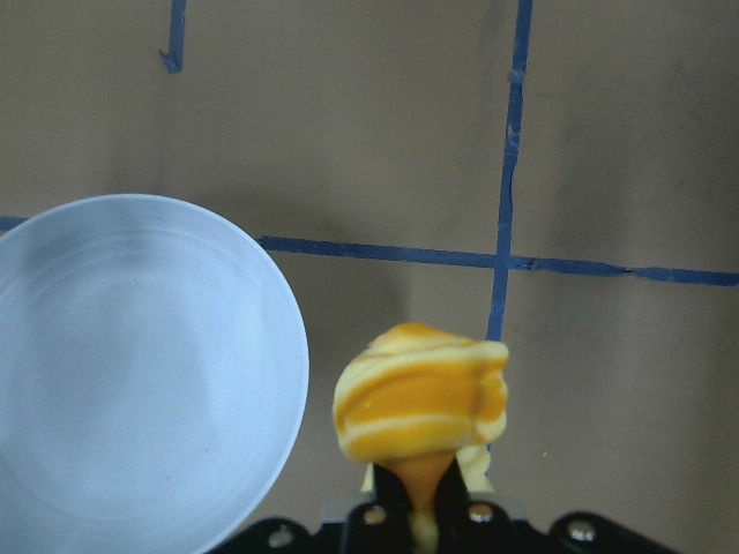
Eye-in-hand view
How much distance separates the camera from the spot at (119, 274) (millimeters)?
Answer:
Its depth is about 368 mm.
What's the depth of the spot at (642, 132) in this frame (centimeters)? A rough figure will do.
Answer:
Looks like 39 cm.
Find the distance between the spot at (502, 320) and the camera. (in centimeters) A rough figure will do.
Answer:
40 cm, roughly.
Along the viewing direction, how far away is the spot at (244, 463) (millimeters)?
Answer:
That's 359 mm.
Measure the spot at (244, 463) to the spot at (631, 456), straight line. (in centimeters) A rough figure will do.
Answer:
approx 29 cm
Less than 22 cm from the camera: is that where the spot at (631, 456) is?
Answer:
No.
